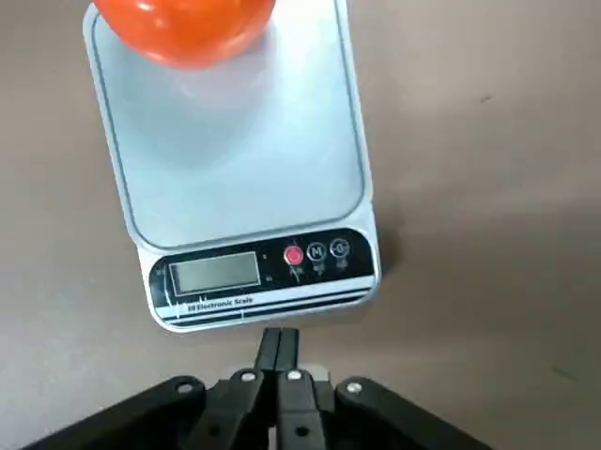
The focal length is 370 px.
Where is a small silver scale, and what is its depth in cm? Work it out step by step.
Location: (240, 164)
Edges: (114, 171), (364, 135)
Apparent size = sqrt((364 - 114)**2 + (171 - 135)**2) = 253 px
True size ~ 14.2 cm
Depth = focal length * true size / apparent size = 370 * 14.2 / 253 = 20.8 cm
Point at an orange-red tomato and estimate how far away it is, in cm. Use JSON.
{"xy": [178, 33], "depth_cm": 14.8}
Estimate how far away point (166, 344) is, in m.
0.252
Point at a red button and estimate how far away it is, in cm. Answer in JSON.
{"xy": [293, 253], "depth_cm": 22.7}
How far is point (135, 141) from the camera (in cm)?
20.3
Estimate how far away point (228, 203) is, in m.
0.209
